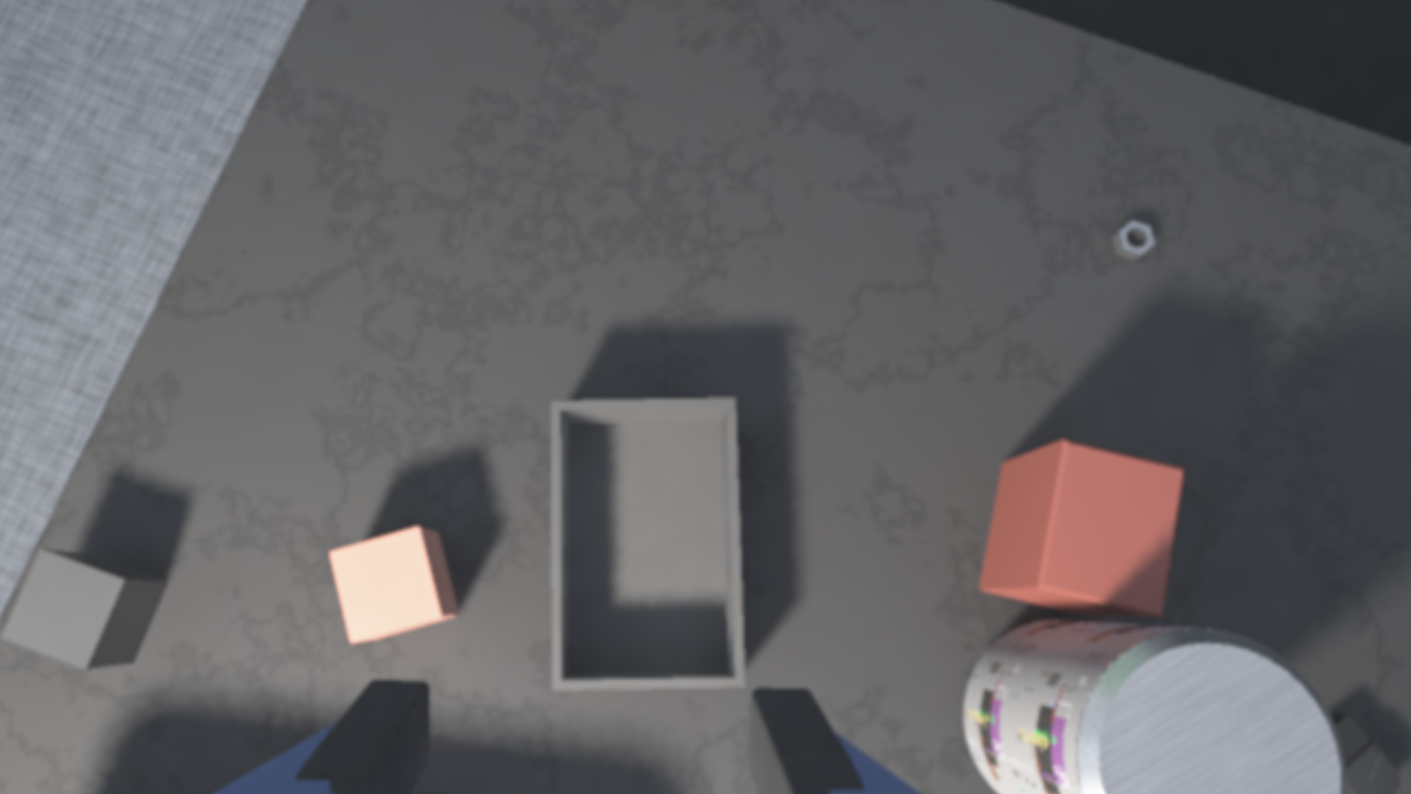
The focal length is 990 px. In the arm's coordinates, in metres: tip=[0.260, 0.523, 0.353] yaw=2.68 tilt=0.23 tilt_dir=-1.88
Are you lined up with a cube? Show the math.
Cube: at (393, 583)
Spot straight below the gripper: (630, 641)
Gap right in the picture ≈ -0.087 m
Gap up in the picture ≈ 0.019 m
Picture right, in the arm's axes = (cos(yaw), sin(yaw)) = (cos(2.68), sin(2.68)) = (-0.895, 0.445)
Picture up, in the arm's axes = (-sin(yaw), cos(yaw)) = (-0.445, -0.895)
Move = gap right × picture right + gap up × picture up = -0.087 × (-0.895, 0.445) + 0.019 × (-0.445, -0.895) = (0.069, -0.056) m
Target = tip + move = (0.260, 0.523) + (0.069, -0.056) = (0.329, 0.467) m
Length of the move = √(0.069² + (-0.056)²) = 0.089 m
Lined up (within 0.02 m)? 0.089 ≥ 0.02, so no
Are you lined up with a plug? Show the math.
Plug: at (1365, 766)
Spot straight below the gripper: (630, 641)
Gap right in the picture ≈ 0.271 m
Gap up in the picture ≈ -0.037 m
Picture right, in the arm's axes = (cos(yaw), sin(yaw)) = (cos(2.68), sin(2.68)) = (-0.895, 0.445)
Picture up, in the arm's axes = (-sin(yaw), cos(yaw)) = (-0.445, -0.895)
Move = gap right × picture right + gap up × picture up = 0.271 × (-0.895, 0.445) + (-0.037) × (-0.445, -0.895) = (-0.226, 0.154) m
Target = tip + move = (0.260, 0.523) + (-0.226, 0.154) = (0.034, 0.677) m
Length of the move = √((-0.226)² + 0.154²) = 0.273 m
Lined up (within 0.02 m)? 0.273 ≥ 0.02, so no
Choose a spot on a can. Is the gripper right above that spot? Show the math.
Can: at (1162, 753)
Spot straight below the gripper: (630, 641)
Gap right in the picture ≈ 0.149 m
Gap up in the picture ≈ -0.022 m
Picture right, in the arm's axes = (cos(yaw), sin(yaw)) = (cos(2.68), sin(2.68)) = (-0.895, 0.445)
Picture up, in the arm's axes = (-sin(yaw), cos(yaw)) = (-0.445, -0.895)
Move = gap right × picture right + gap up × picture up = 0.149 × (-0.895, 0.445) + (-0.022) × (-0.445, -0.895) = (-0.124, 0.086) m
Target = tip + move = (0.260, 0.523) + (-0.124, 0.086) = (0.136, 0.609) m
Length of the move = √((-0.124)² + 0.086²) = 0.151 m
Lined up (within 0.02 m)? 0.151 ≥ 0.02, so no
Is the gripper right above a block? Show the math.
Block: at (1083, 530)
Spot straight below the gripper: (630, 641)
Gap right in the picture ≈ 0.151 m
Gap up in the picture ≈ 0.043 m
Picture right, in the arm's axes = (cos(yaw), sin(yaw)) = (cos(2.68), sin(2.68)) = (-0.895, 0.445)
Picture up, in the arm's axes = (-sin(yaw), cos(yaw)) = (-0.445, -0.895)
Move = gap right × picture right + gap up × picture up = 0.151 × (-0.895, 0.445) + 0.043 × (-0.445, -0.895) = (-0.154, 0.029) m
Target = tip + move = (0.260, 0.523) + (-0.154, 0.029) = (0.106, 0.552) m
Length of the move = √((-0.154)² + 0.029²) = 0.157 m
Lined up (within 0.02 m)? 0.157 ≥ 0.02, so no
